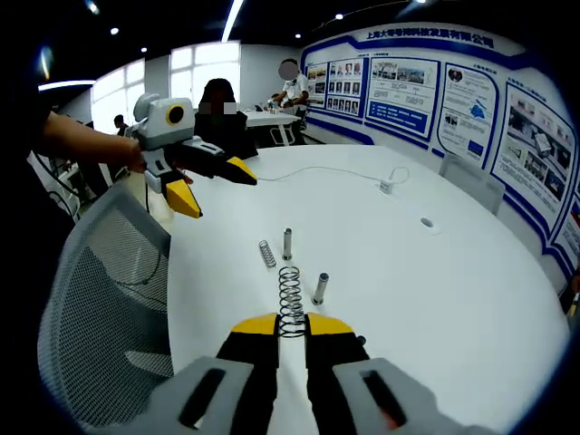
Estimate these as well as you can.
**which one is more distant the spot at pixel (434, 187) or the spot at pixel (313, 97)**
That would be the spot at pixel (313, 97).

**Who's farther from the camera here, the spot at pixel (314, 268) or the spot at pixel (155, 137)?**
Farther: the spot at pixel (314, 268)

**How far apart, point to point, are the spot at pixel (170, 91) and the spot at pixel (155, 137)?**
~472.9 cm

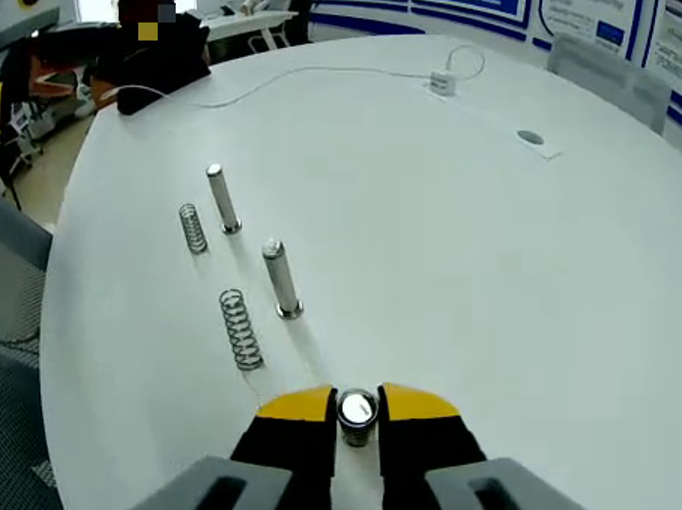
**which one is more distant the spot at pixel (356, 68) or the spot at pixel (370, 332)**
That would be the spot at pixel (356, 68).

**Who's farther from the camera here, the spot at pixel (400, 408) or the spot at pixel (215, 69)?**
Farther: the spot at pixel (215, 69)

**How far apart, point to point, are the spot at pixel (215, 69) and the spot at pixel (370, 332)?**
~73.1 cm

